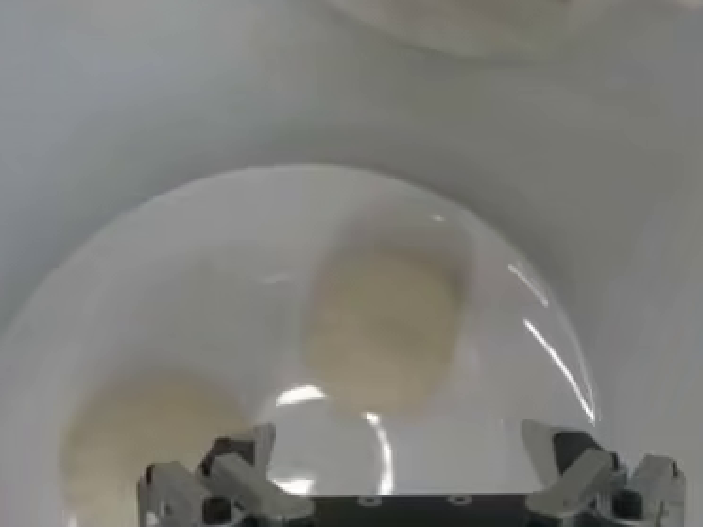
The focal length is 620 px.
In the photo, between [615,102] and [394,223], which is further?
[615,102]

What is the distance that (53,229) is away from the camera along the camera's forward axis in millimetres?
290

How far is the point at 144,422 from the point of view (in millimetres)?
292

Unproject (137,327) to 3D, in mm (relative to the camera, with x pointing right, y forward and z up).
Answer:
(-99, 289, -30)

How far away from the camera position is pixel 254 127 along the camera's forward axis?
30.8 centimetres

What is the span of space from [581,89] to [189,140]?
0.211 m

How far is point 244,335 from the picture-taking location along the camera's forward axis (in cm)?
30.2

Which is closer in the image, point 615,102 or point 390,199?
point 390,199

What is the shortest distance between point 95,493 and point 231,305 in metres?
0.108

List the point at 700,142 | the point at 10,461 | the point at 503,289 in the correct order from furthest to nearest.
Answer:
the point at 700,142 > the point at 503,289 > the point at 10,461

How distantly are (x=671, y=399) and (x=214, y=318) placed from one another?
0.872 ft

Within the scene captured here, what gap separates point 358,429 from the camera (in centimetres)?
31.6

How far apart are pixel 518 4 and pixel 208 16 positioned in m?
0.161

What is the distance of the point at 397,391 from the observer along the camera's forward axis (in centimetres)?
31.9

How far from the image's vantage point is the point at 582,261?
0.344 m

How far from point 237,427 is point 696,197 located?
289 mm

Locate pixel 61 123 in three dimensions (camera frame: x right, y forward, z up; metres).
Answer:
(-0.132, 0.291, 0.064)

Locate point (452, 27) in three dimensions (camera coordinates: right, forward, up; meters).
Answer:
(0.053, 0.328, 0.122)

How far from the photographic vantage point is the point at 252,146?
1.011 feet

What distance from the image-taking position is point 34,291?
0.947 ft

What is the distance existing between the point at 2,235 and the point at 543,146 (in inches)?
10.72

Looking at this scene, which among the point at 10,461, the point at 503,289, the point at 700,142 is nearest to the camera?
the point at 10,461

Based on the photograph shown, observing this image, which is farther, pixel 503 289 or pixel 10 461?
pixel 503 289
